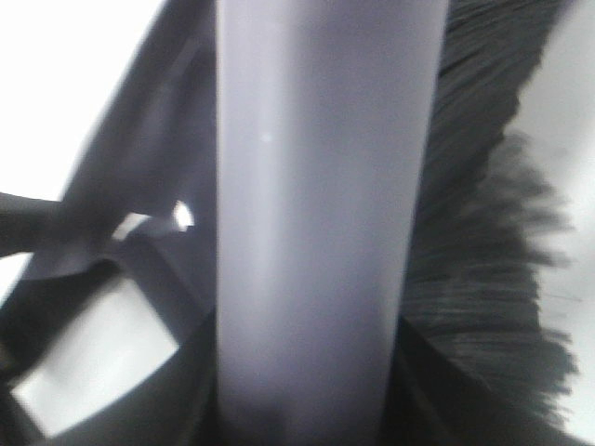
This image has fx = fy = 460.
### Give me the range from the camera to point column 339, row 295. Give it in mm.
73 millimetres.

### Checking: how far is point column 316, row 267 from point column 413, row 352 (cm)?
3.0 centimetres.

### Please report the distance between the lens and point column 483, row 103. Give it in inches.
4.9 inches.

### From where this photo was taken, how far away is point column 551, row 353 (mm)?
128 millimetres.

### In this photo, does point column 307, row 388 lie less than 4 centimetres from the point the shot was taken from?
No.

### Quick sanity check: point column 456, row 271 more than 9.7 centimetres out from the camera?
Yes.

